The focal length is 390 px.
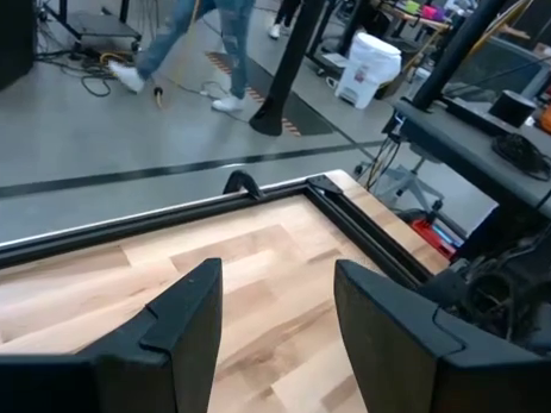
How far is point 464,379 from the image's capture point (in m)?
0.056

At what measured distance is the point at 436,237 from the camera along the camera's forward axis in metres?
1.760

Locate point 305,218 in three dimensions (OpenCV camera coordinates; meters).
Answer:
(0.053, 0.022, 0.729)

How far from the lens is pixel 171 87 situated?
2.928m

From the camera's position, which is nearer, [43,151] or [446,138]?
[446,138]

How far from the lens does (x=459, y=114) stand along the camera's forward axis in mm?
1092

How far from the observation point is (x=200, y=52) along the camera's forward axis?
12.063 ft

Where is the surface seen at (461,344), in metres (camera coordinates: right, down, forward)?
(0.030, 0.022, 0.064)

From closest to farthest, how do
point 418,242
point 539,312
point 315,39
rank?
1. point 539,312
2. point 418,242
3. point 315,39

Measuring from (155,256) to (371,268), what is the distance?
1.222ft

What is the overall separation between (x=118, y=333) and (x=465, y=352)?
0.181 feet

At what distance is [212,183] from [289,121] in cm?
128.4

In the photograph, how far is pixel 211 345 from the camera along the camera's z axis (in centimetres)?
8.5

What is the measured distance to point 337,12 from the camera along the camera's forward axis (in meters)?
5.224

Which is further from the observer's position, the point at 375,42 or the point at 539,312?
the point at 375,42

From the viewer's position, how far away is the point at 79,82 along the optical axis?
2487 mm

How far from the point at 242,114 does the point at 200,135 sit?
1.895 feet

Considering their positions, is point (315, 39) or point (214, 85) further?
point (315, 39)

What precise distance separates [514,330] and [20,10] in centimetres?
264.7

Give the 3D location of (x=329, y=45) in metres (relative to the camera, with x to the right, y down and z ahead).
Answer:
(0.694, -2.124, 5.162)

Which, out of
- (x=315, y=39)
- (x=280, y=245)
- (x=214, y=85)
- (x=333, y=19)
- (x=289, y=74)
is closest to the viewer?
(x=280, y=245)

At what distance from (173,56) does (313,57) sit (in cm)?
203.2

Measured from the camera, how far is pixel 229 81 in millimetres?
3406
